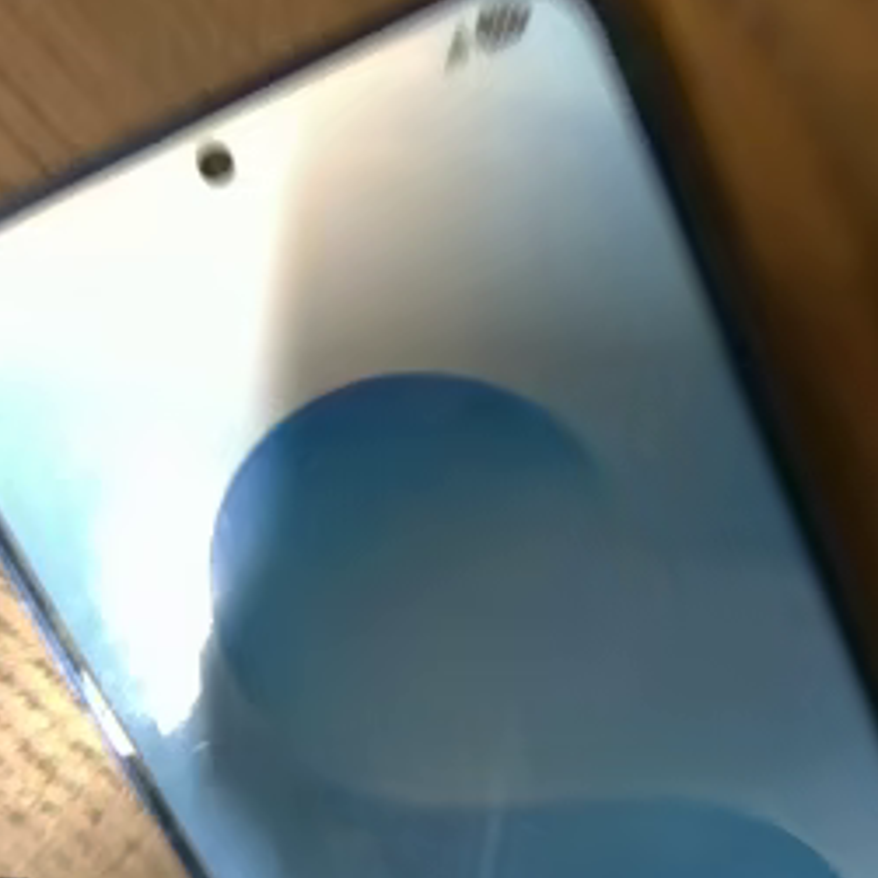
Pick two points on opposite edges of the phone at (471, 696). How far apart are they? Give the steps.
Actual size ≈ 7.7 cm
Edge pixels: (164, 825), (812, 553)
Apparent size = √((812 − 164)² + (825 − 553)²) = 703 px
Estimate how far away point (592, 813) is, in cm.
12.3
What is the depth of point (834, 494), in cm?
11.8
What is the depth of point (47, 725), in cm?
12.6
